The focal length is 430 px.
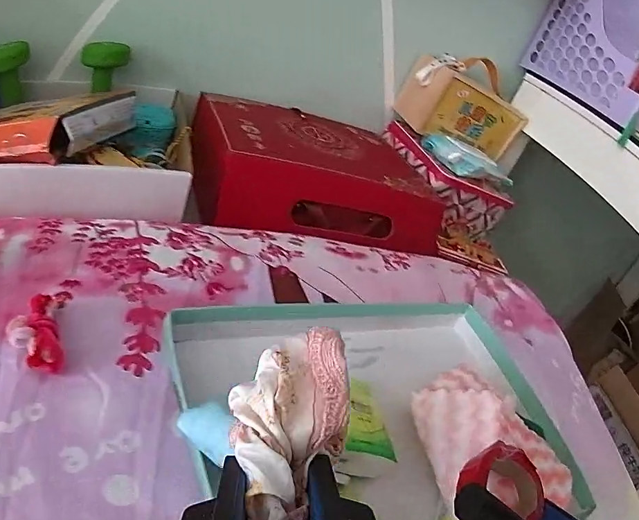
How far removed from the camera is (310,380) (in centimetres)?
11.6

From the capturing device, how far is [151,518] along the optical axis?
6.99 inches

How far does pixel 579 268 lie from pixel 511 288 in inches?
42.11

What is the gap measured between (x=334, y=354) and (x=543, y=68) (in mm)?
849

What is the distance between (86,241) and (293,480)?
0.309m

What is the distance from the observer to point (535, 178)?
3.367ft

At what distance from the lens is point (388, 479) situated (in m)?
0.251

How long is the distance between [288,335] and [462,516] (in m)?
0.196

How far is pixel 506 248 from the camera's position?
1176 mm

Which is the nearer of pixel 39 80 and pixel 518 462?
pixel 518 462

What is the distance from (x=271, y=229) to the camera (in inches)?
20.21

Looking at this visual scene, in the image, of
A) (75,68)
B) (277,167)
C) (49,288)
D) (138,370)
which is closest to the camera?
(138,370)

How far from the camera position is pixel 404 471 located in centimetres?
26.2

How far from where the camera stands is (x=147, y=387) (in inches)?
9.59

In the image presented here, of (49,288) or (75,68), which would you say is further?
(75,68)

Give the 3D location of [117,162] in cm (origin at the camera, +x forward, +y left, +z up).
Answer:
(44.0, 22.3, 12.1)

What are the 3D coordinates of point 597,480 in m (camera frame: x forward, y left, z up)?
(0.333, -0.302, -0.204)

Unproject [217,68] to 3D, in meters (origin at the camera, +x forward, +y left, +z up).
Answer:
(0.635, 0.154, 0.321)

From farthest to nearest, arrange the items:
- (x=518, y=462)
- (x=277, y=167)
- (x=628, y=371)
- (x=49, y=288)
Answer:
(x=628, y=371) → (x=277, y=167) → (x=49, y=288) → (x=518, y=462)

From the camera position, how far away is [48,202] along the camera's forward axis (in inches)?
13.69

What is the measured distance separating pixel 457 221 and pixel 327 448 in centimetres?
67.8

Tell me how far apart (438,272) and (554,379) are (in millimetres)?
192
